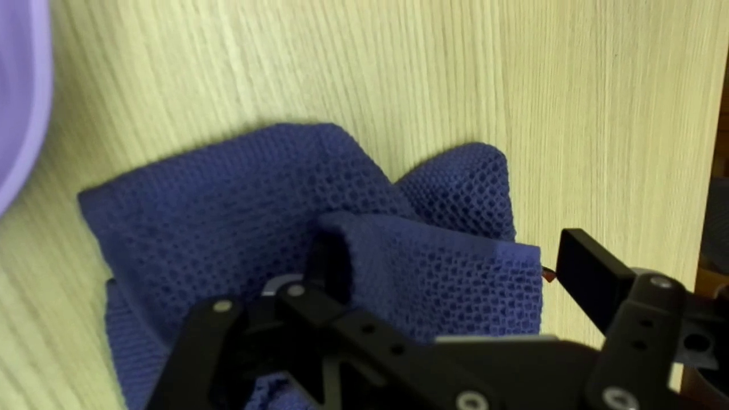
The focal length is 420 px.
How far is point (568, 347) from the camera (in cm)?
9.6
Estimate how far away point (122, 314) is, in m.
0.14
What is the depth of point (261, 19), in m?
0.15
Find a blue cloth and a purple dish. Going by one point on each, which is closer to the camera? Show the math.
Blue cloth: pixel (206, 222), depth ≈ 14.7 cm
Purple dish: pixel (26, 53), depth ≈ 11.0 cm
Comparison: 11.0 < 14.7
Answer: purple dish
